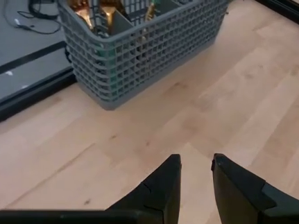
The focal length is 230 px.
From where this photo was taken, how far away is the basket @ (142, 55)?
Answer: About 327 mm from the camera.
Which horizontal and vertical shift centers the end effector on the basket @ (142, 55)?
Answer: I'd say 64 mm left and 41 mm up.
